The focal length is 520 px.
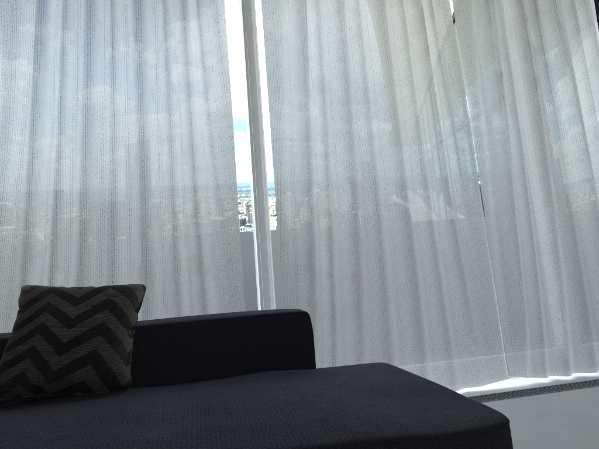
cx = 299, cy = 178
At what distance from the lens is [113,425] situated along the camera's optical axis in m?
1.15

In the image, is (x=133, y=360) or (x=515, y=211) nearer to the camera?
(x=133, y=360)

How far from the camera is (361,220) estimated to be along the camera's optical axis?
2.61m

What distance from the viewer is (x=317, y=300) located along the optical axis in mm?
2497

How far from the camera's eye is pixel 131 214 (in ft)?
8.17

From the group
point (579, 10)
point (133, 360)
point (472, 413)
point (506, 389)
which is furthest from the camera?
point (579, 10)

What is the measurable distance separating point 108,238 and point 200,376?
3.08 feet

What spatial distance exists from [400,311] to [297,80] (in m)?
1.29

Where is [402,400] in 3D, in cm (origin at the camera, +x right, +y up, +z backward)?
(26, -56, -130)

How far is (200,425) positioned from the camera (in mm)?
1121

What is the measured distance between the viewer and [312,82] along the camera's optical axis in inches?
109

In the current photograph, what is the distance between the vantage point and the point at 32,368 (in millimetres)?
1500

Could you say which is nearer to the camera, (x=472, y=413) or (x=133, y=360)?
(x=472, y=413)

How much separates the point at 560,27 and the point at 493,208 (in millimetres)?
1183

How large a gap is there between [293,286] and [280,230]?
28cm

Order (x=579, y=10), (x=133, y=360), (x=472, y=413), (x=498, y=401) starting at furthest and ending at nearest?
1. (x=579, y=10)
2. (x=498, y=401)
3. (x=133, y=360)
4. (x=472, y=413)

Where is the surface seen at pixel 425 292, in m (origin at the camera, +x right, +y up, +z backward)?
(0.64, -0.58, -2.64)

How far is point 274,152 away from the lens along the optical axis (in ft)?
8.51

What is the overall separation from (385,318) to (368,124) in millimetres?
989

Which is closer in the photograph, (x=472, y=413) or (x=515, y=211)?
(x=472, y=413)

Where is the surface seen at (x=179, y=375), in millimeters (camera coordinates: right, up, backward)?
(-406, -670, -1755)

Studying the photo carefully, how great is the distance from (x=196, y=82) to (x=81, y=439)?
1.92 metres

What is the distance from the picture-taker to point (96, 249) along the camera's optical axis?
2408 millimetres
